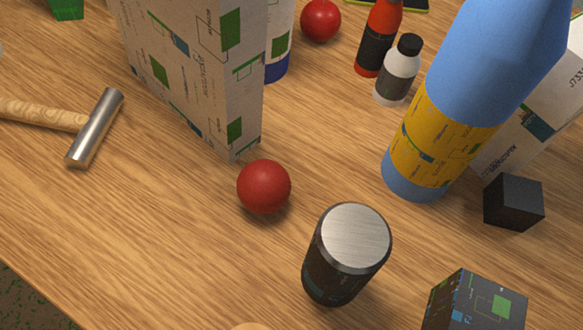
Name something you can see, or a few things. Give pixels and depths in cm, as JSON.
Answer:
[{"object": "can", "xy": [345, 253], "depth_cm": 33.6}, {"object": "hammer", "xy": [70, 122], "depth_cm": 49.5}, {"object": "ball", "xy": [263, 186], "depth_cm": 43.4}, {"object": "cube", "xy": [513, 203], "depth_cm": 46.5}]

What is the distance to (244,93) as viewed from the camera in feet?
1.40

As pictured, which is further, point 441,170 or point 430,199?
point 430,199

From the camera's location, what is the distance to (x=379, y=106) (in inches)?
23.06

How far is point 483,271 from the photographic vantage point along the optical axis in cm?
47.0

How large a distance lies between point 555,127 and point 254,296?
0.35 metres

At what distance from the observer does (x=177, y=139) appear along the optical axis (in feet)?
1.72

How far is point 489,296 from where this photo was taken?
37.6cm

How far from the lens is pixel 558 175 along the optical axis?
55.1cm

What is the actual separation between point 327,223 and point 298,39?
0.38m

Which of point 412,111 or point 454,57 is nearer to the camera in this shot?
point 454,57

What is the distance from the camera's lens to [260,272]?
1.460 ft

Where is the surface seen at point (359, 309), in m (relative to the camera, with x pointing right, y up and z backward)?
(0.071, -0.152, -0.434)

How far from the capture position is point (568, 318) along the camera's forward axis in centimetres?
45.0

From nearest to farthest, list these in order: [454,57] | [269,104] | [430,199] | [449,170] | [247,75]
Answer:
[454,57] → [247,75] → [449,170] → [430,199] → [269,104]

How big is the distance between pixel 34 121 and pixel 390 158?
0.43 meters

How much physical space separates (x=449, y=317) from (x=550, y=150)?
0.34 meters

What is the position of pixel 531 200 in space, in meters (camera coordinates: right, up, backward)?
(0.273, -0.040, -0.470)
